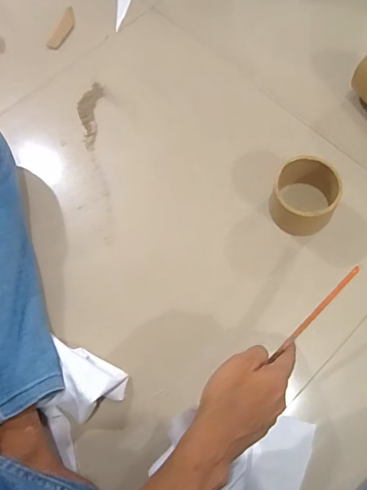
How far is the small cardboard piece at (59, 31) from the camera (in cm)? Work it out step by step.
Endpoints: (72, 8), (49, 49)
Actual size: about 7.9 cm
Size in the image = sqrt((72 - 49)^2 + (49 - 8)^2) = 47 px
Focal length: about 410 px
Distance = focal length * actual size / size in the image = 410 * 7.9 / 47 = 68.9 cm
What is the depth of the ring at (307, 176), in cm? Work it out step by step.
Endpoints: (304, 155), (304, 236)
Actual size: about 10.5 cm
Size in the image = 236 - 155 = 81 px
Distance = focal length * actual size / size in the image = 410 * 10.5 / 81 = 53.1 cm
